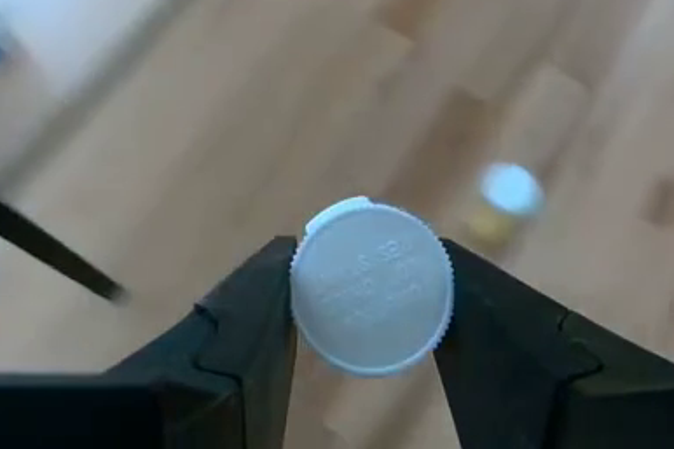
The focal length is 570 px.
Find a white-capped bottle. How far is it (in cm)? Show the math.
Pixel: (371, 287)
Edge pixels: (371, 201), (371, 376)
Apparent size = 376 − 201 = 175 px
True size ≈ 2.7 cm
Distance from the camera = focal length × true size / apparent size = 570 × 2.7 / 175 = 8.8 cm
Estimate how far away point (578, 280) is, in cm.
33.9
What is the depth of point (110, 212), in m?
0.370
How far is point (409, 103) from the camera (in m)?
0.394
